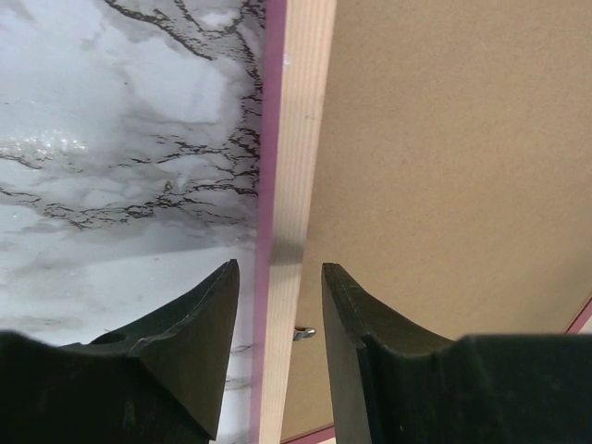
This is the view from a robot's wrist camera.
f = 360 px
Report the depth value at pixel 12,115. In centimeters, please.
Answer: It's roughly 10.7 centimetres from the lens.
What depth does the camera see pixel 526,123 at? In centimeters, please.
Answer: I'd say 17.3 centimetres.
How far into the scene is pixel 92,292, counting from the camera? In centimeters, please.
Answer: 15.0 centimetres or so.
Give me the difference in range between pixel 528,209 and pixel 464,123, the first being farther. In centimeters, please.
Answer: Pixel 528,209 sits 5.5 centimetres further back.
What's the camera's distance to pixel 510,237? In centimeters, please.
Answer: It's 22.3 centimetres away.
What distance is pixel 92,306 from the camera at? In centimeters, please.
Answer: That's 15.4 centimetres.
